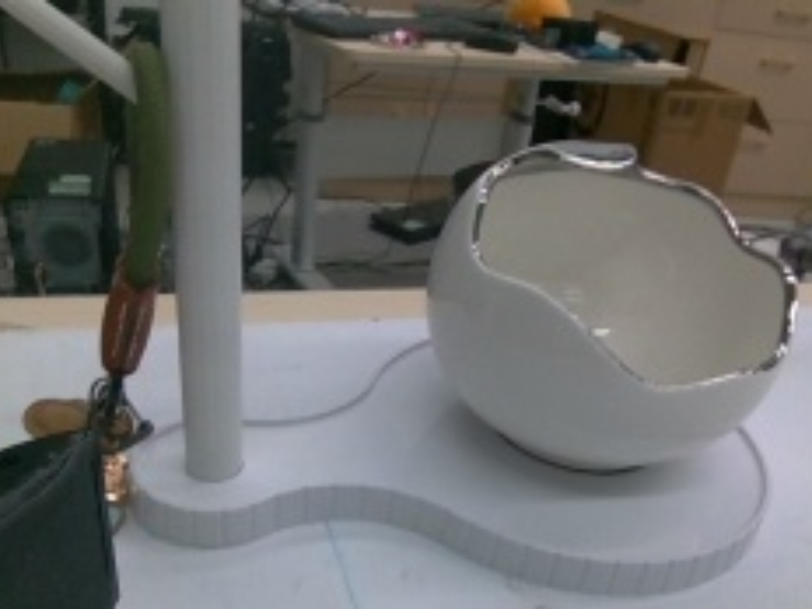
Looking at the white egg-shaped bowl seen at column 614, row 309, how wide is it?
0.125 m

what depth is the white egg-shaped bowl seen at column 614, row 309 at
0.333 m

